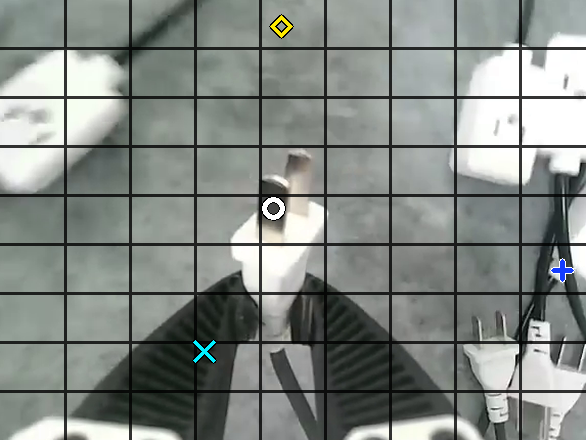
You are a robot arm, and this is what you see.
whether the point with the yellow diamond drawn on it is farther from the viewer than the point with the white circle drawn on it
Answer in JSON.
{"result": true}

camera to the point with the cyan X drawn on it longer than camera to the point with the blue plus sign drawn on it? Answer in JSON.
{"result": false}

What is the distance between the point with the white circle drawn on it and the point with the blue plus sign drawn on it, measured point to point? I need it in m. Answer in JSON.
{"result_m": 0.171}

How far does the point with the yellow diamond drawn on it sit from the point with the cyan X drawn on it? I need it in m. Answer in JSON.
{"result_m": 0.141}

